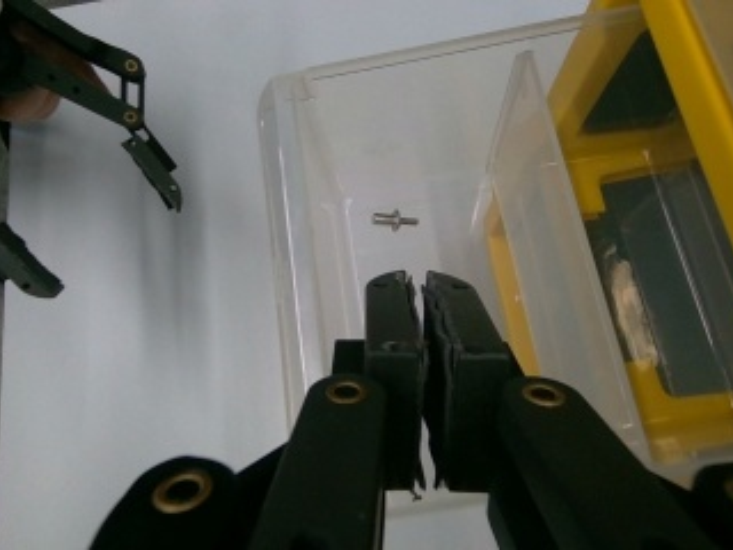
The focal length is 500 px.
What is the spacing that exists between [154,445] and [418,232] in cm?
21.2

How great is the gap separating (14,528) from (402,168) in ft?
1.024

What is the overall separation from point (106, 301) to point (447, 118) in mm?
272

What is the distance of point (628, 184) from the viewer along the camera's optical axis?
0.214m

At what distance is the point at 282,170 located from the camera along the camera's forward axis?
138mm

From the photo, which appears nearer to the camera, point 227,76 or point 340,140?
point 340,140

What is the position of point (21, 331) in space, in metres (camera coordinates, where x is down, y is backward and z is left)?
(0.038, -0.331, 0.231)

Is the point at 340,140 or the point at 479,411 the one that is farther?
the point at 340,140

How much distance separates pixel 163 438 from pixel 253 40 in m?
0.304

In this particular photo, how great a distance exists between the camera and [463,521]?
11.26 inches

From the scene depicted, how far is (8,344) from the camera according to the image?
1.078 ft

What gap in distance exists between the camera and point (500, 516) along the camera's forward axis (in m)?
0.073

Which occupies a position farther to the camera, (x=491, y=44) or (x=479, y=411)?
(x=491, y=44)

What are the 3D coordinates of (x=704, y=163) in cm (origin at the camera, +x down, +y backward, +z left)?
(-2.7, -11.9, -8.2)

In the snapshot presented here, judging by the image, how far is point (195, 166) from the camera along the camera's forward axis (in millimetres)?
364

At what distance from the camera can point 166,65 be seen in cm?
39.1

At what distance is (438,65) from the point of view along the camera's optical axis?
14.5 centimetres

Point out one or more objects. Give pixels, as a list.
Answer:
- clear drawer (340, 147)
